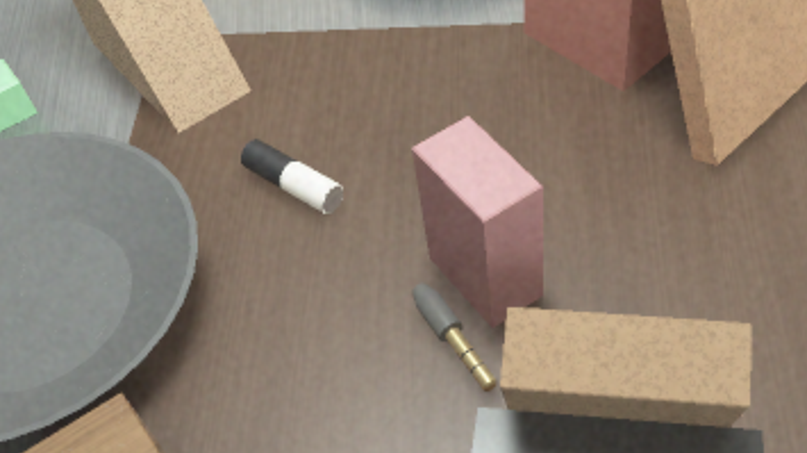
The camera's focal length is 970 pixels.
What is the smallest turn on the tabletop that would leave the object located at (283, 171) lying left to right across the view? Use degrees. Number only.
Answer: 39
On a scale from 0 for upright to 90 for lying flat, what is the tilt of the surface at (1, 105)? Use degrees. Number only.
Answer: 1
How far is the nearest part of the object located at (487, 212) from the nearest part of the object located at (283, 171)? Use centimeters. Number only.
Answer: 5.2
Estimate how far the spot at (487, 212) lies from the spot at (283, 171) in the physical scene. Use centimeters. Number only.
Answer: 13.1
